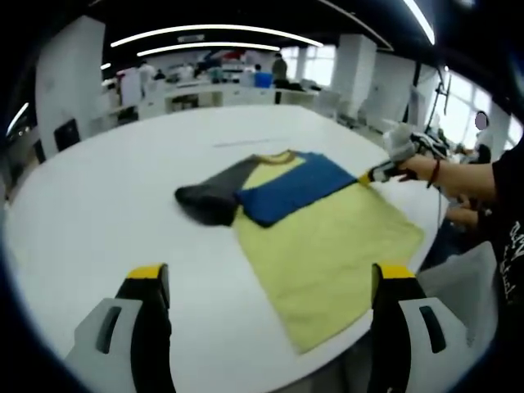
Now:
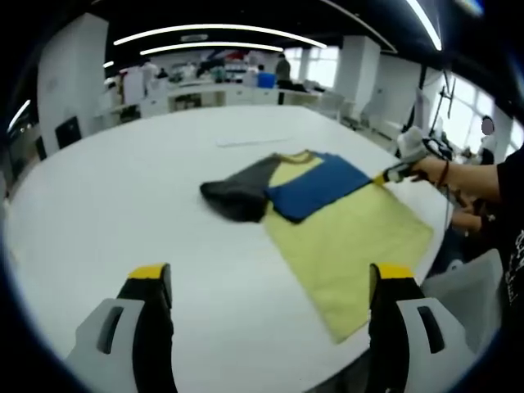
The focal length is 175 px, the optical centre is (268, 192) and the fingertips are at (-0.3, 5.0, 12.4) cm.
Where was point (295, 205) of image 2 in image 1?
[268, 209]
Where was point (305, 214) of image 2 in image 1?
[277, 218]
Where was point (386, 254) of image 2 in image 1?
[367, 258]
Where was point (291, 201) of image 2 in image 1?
[263, 204]
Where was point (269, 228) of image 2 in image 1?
[238, 233]
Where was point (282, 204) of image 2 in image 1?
[253, 207]
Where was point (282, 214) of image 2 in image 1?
[252, 218]
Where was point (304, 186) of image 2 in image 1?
[279, 188]
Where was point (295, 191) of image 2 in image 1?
[269, 193]
